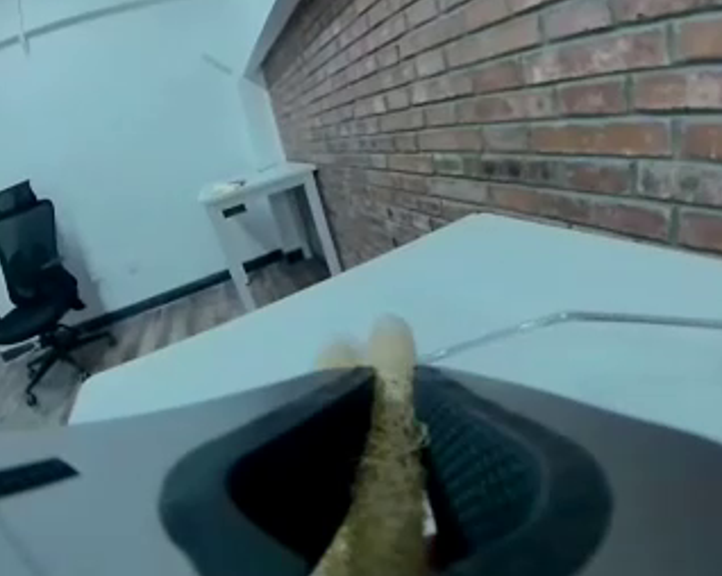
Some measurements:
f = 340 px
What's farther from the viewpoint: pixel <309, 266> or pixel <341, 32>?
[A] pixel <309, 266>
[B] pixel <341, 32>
A

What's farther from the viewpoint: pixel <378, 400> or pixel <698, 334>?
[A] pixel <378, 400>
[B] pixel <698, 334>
B

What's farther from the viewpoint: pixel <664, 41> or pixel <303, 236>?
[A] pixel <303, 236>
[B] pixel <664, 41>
A

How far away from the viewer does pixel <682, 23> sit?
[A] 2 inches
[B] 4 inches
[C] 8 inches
C

